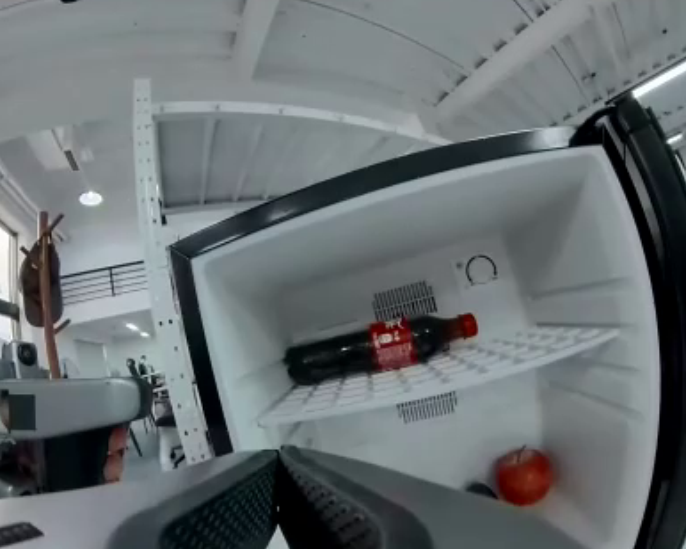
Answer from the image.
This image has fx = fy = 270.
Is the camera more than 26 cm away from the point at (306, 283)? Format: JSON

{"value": true}

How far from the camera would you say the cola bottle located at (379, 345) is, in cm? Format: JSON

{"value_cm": 31}

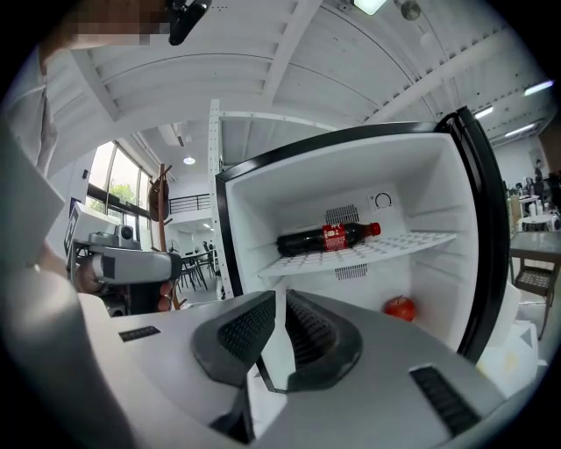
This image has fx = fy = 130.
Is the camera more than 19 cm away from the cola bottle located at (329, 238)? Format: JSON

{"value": true}

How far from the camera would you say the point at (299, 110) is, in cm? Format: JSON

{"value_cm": 148}

